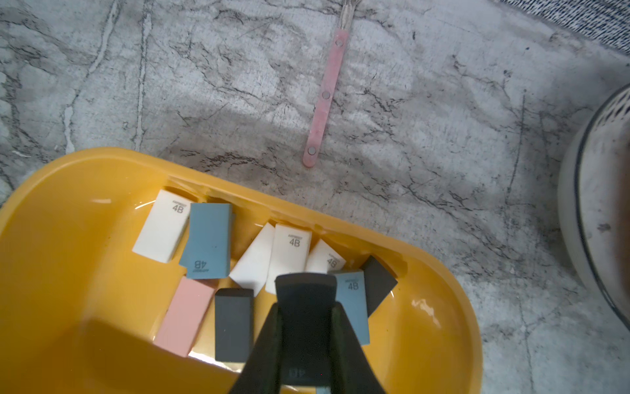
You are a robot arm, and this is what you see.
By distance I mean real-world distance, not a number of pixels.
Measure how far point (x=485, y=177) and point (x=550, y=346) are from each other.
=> About 13.5 cm, straight-line.
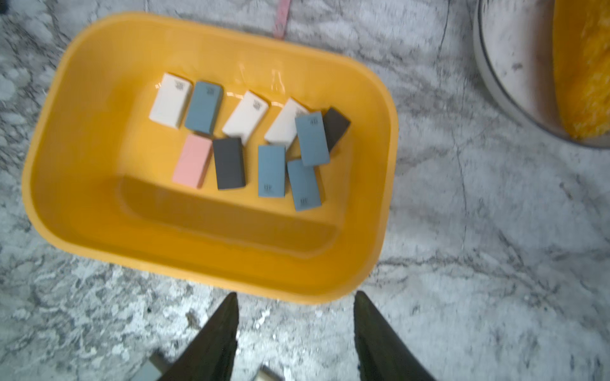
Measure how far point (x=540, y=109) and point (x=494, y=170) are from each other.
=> About 7.2 cm, straight-line.
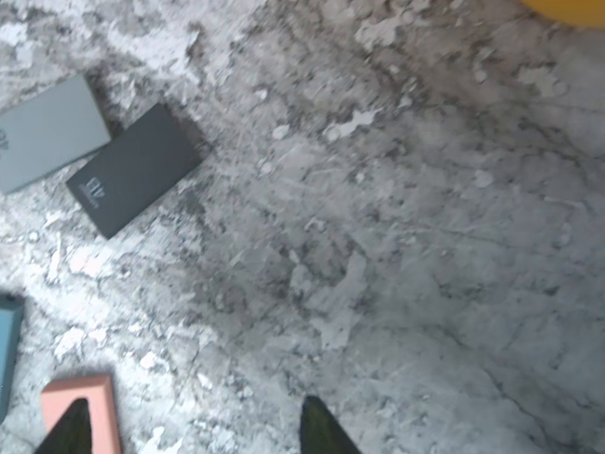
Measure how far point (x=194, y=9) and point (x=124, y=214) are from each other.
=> About 7.5 cm, straight-line.
